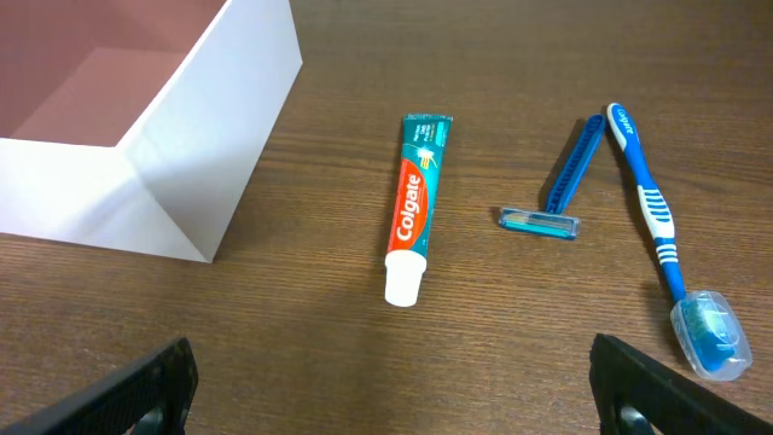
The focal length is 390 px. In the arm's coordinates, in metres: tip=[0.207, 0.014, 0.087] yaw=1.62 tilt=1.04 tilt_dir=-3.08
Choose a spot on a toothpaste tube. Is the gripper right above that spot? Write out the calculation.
Toothpaste tube: at (425, 127)
Spot straight below the gripper: (387, 419)
Offset right in the image ≈ 0.025 m
Offset up in the image ≈ 0.171 m
Image right, in the arm's axes = (cos(yaw), sin(yaw)) = (cos(1.62), sin(1.62)) = (-0.049, 0.999)
Image up, in the arm's axes = (-sin(yaw), cos(yaw)) = (-0.999, -0.049)
Move = offset right × image right + offset up × image up = 0.025 × (-0.049, 0.999) + 0.171 × (-0.999, -0.049) = (-0.172, 0.017) m
New position = tip + move = (0.207, 0.014) + (-0.172, 0.017) = (0.035, 0.031) m
Distance to move = √((-0.172)² + 0.017²) = 0.173 m
Lined up (within 0.02 m)? 0.173 ≥ 0.02, so no
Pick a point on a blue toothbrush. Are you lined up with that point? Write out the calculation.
Blue toothbrush: at (704, 320)
Spot straight below the gripper: (387, 419)
Offset right in the image ≈ 0.143 m
Offset up in the image ≈ 0.037 m
Image right, in the arm's axes = (cos(yaw), sin(yaw)) = (cos(1.62), sin(1.62)) = (-0.049, 0.999)
Image up, in the arm's axes = (-sin(yaw), cos(yaw)) = (-0.999, -0.049)
Move = offset right × image right + offset up × image up = 0.143 × (-0.049, 0.999) + 0.037 × (-0.999, -0.049) = (-0.044, 0.141) m
New position = tip + move = (0.207, 0.014) + (-0.044, 0.141) = (0.163, 0.155) m
Distance to move = √((-0.044)² + 0.141²) = 0.148 m
Lined up (within 0.02 m)? 0.148 ≥ 0.02, so no
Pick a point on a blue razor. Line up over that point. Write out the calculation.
Blue razor: at (546, 222)
Spot straight below the gripper: (387, 419)
Offset right in the image ≈ 0.090 m
Offset up in the image ≈ 0.099 m
Image right, in the arm's axes = (cos(yaw), sin(yaw)) = (cos(1.62), sin(1.62)) = (-0.049, 0.999)
Image up, in the arm's axes = (-sin(yaw), cos(yaw)) = (-0.999, -0.049)
Move = offset right × image right + offset up × image up = 0.090 × (-0.049, 0.999) + 0.099 × (-0.999, -0.049) = (-0.103, 0.085) m
New position = tip + move = (0.207, 0.014) + (-0.103, 0.085) = (0.104, 0.099) m
Distance to move = √((-0.103)² + 0.085²) = 0.134 m
Lined up before moving (within 0.02 m)? 0.134 ≥ 0.02, so no
